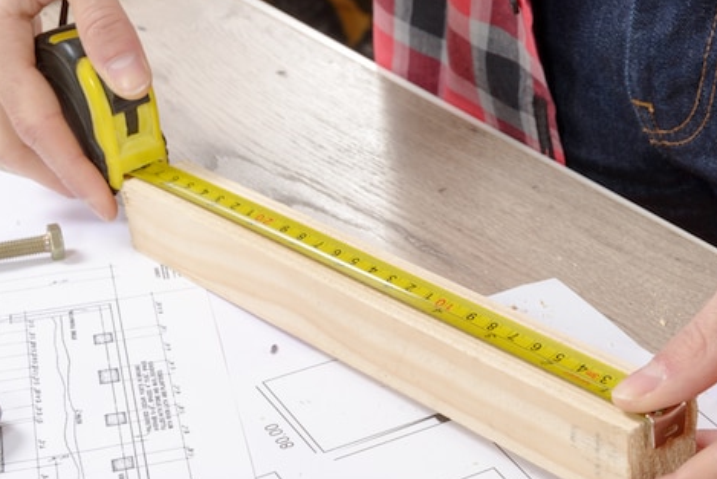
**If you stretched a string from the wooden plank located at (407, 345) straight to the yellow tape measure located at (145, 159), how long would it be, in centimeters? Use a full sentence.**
The real-world distance between the wooden plank located at (407, 345) and the yellow tape measure located at (145, 159) is approximately 17.1 centimeters.

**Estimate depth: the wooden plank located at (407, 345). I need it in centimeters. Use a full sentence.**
The camera sees the wooden plank located at (407, 345) at a depth of 62.5 centimeters.

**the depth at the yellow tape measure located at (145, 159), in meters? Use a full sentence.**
Relative to the camera, the yellow tape measure located at (145, 159) sits at a depth of 0.733 meters.

